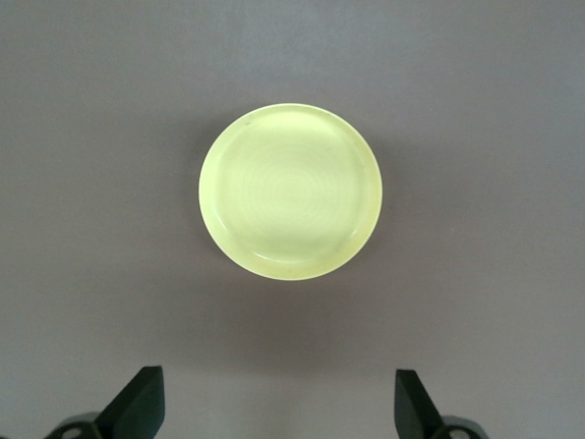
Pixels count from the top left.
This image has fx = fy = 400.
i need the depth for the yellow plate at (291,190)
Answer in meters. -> About 0.413 meters.
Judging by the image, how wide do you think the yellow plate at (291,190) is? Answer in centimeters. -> About 18.5 centimeters.
